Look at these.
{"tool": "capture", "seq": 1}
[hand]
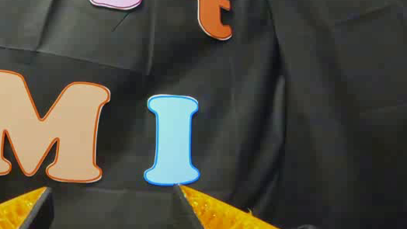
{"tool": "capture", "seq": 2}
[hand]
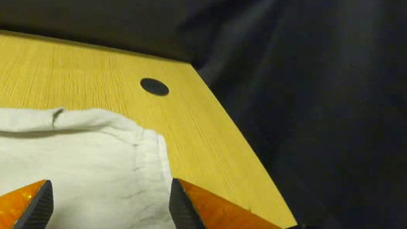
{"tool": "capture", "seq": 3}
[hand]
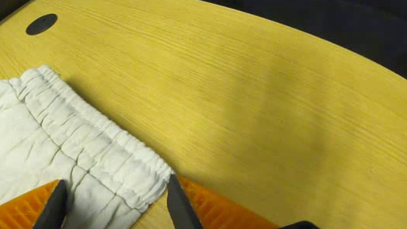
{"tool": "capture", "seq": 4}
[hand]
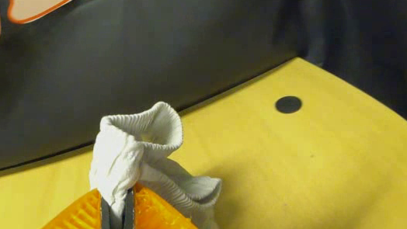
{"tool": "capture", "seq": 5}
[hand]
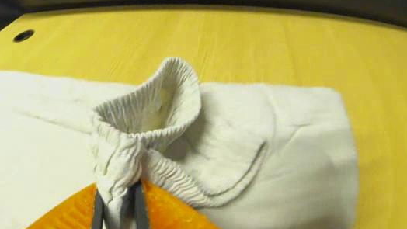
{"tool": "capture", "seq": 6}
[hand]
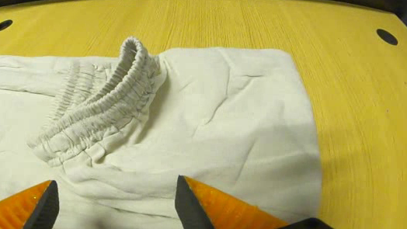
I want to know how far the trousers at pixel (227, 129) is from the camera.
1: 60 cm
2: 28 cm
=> 2: 28 cm
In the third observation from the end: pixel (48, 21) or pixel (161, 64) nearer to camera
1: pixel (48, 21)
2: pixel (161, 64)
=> 1: pixel (48, 21)
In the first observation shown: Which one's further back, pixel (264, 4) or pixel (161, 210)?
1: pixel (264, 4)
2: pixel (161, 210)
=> 1: pixel (264, 4)
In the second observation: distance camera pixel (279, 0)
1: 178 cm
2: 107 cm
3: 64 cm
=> 3: 64 cm
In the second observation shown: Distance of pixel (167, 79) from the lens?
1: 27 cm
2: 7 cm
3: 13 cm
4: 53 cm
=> 4: 53 cm
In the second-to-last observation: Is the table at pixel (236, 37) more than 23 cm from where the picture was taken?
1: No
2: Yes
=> 2: Yes
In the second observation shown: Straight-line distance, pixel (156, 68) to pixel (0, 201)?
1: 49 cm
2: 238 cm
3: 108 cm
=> 1: 49 cm
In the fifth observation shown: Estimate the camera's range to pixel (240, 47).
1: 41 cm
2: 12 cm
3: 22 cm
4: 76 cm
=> 1: 41 cm
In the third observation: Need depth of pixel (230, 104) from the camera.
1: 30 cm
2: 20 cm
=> 2: 20 cm
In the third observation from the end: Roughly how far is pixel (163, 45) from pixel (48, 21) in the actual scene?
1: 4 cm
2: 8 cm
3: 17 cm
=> 3: 17 cm
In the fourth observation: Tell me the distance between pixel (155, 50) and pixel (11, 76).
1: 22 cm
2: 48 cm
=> 1: 22 cm
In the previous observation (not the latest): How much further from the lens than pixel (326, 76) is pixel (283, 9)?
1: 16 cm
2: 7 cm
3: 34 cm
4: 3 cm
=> 1: 16 cm
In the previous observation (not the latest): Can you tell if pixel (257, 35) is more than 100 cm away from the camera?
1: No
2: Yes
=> 1: No
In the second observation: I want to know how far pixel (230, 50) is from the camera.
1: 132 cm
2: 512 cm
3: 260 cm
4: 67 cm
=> 4: 67 cm
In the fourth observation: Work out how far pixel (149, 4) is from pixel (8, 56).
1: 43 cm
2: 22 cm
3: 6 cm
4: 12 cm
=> 2: 22 cm
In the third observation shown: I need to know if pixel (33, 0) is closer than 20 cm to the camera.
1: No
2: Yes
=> 1: No
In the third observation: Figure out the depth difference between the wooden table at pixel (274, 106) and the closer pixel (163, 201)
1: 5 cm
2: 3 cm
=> 1: 5 cm
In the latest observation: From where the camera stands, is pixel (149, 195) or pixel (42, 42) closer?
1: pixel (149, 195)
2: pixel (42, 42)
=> 1: pixel (149, 195)
